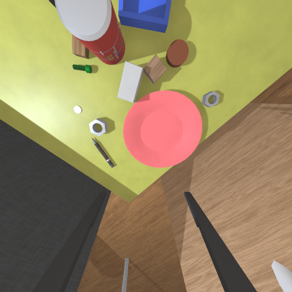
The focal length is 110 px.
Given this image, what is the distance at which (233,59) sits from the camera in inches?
10.18

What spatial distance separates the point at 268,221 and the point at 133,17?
0.59 meters

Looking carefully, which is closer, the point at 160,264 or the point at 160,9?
the point at 160,9

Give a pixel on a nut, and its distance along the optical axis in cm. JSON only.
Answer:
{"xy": [95, 130], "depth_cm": 30.3}

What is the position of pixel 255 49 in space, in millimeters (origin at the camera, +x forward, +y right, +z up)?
(253, 243, 214)

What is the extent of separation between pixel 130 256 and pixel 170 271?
768 mm

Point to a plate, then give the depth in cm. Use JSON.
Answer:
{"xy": [163, 128], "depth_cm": 31.2}

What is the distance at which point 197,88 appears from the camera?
280mm

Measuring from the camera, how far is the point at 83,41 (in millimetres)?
153

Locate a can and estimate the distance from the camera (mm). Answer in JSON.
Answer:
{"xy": [94, 27], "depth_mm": 141}

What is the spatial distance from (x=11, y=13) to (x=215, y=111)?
48.1cm

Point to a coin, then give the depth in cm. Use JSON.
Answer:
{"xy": [77, 109], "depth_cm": 29.0}

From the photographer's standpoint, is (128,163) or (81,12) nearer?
(81,12)

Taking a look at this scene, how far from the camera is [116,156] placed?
13.61 inches

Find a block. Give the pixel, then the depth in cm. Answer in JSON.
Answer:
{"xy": [130, 82], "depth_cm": 22.6}

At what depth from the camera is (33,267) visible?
306 millimetres

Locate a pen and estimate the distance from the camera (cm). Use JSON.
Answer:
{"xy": [103, 153], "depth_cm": 33.0}

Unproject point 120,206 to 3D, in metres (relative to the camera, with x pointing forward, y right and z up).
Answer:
(1.264, -0.280, -0.667)

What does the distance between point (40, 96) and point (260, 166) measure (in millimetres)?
721

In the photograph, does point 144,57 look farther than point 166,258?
No

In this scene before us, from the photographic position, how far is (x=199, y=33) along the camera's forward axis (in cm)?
24.0

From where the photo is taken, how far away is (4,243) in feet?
0.98

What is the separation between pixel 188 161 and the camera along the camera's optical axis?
747 mm
